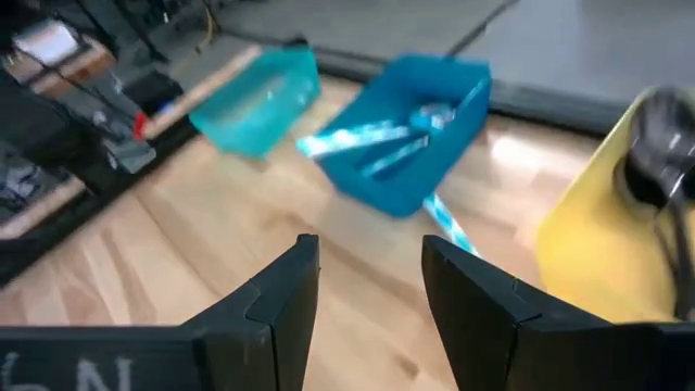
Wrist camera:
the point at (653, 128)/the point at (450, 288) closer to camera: The point at (450, 288).
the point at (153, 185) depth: 561mm.
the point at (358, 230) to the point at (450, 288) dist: 281mm.
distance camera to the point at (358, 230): 365mm.
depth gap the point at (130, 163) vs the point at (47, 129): 123mm.
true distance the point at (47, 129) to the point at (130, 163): 132mm.
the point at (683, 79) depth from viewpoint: 1427mm.
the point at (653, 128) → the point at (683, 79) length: 1685mm.
